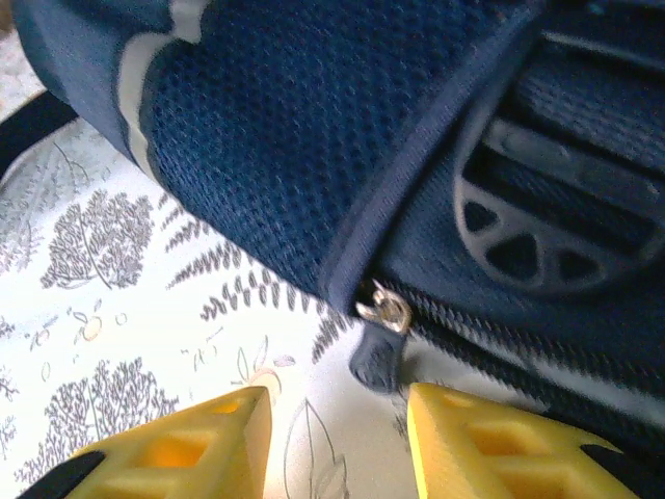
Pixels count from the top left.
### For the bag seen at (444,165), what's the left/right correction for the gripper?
2 cm right, more or less.

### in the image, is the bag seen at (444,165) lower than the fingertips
No.

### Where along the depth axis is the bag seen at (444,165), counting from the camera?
Estimated at 7 cm.

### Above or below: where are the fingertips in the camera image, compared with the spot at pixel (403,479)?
In the camera image, the fingertips are above the spot at pixel (403,479).

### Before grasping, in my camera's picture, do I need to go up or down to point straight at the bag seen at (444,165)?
The gripper should go up.

